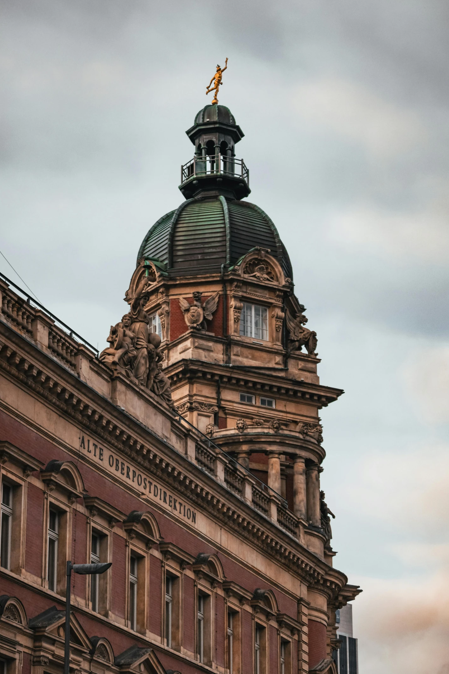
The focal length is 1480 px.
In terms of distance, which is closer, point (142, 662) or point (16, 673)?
point (16, 673)

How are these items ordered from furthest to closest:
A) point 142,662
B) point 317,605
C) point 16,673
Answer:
point 317,605 > point 142,662 > point 16,673

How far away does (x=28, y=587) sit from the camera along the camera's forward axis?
117 ft

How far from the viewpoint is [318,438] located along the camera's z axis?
7073 centimetres

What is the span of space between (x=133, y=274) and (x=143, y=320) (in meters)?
28.6

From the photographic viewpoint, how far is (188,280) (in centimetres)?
7183

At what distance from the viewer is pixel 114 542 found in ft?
135

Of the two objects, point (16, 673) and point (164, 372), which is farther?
point (164, 372)

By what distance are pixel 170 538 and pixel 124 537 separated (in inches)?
132

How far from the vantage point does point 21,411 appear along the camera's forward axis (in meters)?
36.9

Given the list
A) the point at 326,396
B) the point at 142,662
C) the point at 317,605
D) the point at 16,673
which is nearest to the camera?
the point at 16,673

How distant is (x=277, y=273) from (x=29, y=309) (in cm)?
3553

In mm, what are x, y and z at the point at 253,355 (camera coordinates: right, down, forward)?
(1369, 862, 70563)

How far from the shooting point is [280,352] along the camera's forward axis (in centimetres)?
7119

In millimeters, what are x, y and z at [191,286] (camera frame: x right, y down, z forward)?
(-1597, -2438, 72013)

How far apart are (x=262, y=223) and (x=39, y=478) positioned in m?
39.5

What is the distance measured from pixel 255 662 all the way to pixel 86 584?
1338 centimetres

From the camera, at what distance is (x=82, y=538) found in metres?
39.3

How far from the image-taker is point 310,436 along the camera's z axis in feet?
230

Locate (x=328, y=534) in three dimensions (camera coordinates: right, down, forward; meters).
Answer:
(4.81, 9.18, 68.46)

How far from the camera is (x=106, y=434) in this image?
4138cm

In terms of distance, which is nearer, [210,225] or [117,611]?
[117,611]

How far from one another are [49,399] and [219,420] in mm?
30856
